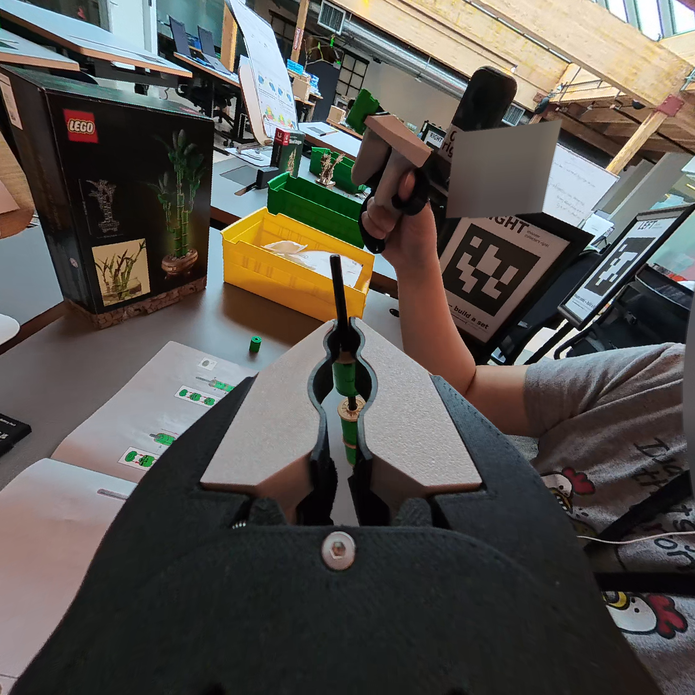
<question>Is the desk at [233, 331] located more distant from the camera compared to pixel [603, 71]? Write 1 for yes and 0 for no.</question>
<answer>0</answer>
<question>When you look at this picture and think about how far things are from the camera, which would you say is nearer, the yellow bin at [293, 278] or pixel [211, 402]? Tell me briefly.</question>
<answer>Pixel [211, 402] sits closer.</answer>
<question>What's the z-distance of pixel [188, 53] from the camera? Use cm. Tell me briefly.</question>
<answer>About 346.0cm.</answer>
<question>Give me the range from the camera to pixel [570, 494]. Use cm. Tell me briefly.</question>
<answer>Approximately 34.2cm.</answer>
